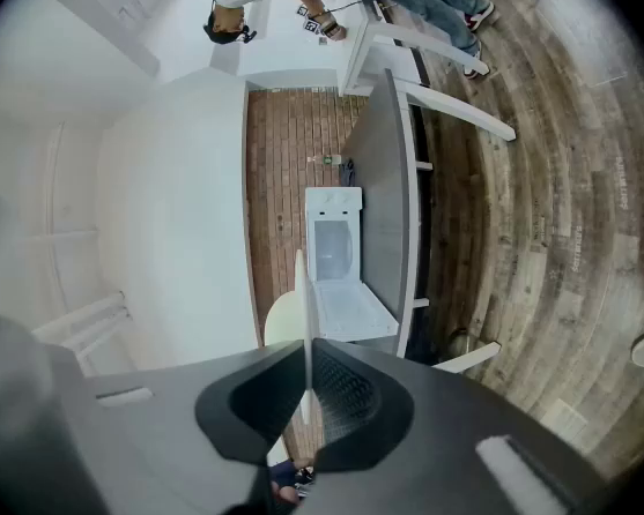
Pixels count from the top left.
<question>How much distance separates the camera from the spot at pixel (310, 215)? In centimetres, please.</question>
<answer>75.3 centimetres</answer>
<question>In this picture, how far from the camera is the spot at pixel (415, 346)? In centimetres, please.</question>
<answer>137.3 centimetres</answer>
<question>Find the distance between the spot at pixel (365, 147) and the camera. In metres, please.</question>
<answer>0.667 metres</answer>
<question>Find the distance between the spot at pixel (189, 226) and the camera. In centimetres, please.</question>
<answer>103.7 centimetres</answer>
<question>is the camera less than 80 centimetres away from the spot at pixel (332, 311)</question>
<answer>yes</answer>
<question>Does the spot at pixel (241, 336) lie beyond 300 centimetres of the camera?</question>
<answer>no</answer>
